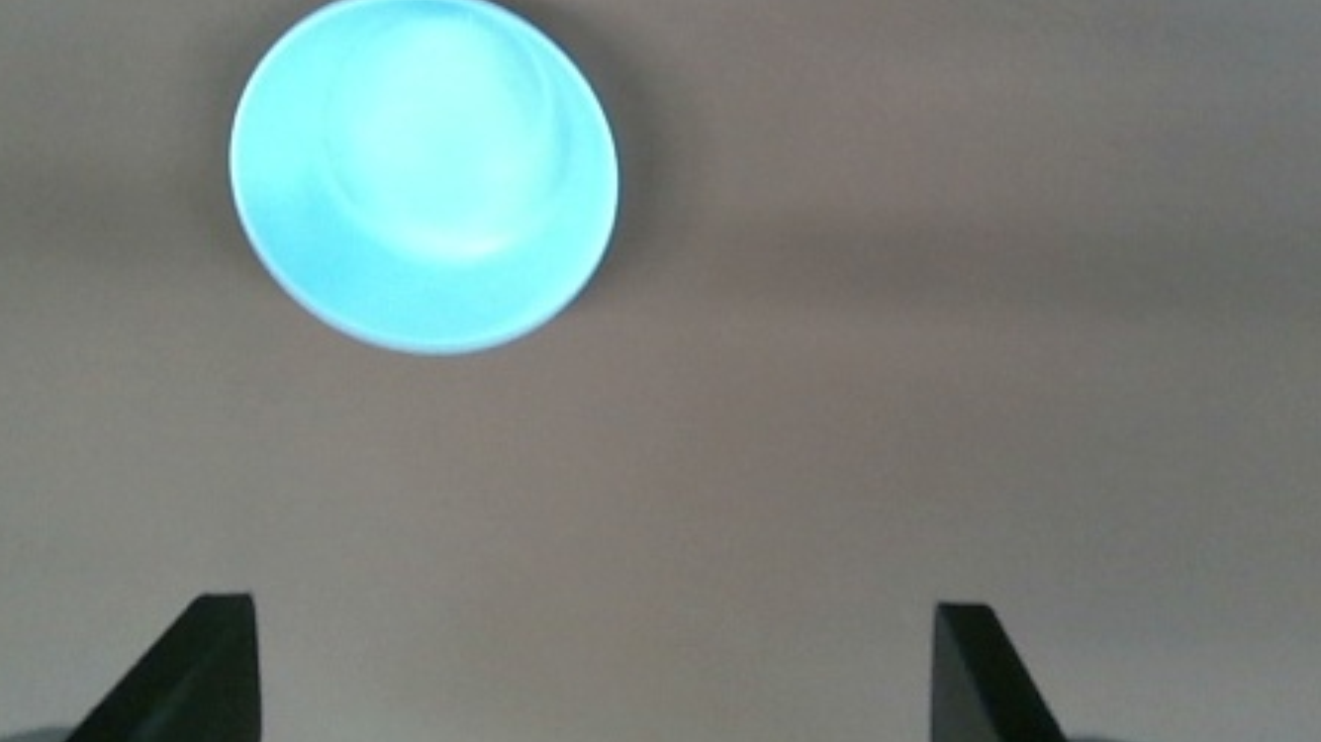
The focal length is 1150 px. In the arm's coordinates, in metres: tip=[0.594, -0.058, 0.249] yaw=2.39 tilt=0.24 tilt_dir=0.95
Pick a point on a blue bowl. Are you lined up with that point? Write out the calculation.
Blue bowl: at (425, 176)
Where the gripper would land: (618, 158)
Error right in the picture ≈ -0.068 m
Error up in the picture ≈ -0.016 m
Picture right, in the arm's axes = (cos(yaw), sin(yaw)) = (cos(2.39), sin(2.39)) = (-0.731, 0.683)
Picture up, in the arm's axes = (-sin(yaw), cos(yaw)) = (-0.683, -0.731)
Move = error right * picture right + error up * picture up = -0.068 * (-0.731, 0.683) + (-0.016) * (-0.683, -0.731) = (0.061, -0.035) m
Goal = tip + move = (0.594, -0.058) + (0.061, -0.035) = (0.655, -0.093) m
Distance to move = sqrt(0.061^2 + (-0.035)^2) = 0.070 m
Lined up (within 0.02 m)? 0.070 >= 0.02, so no
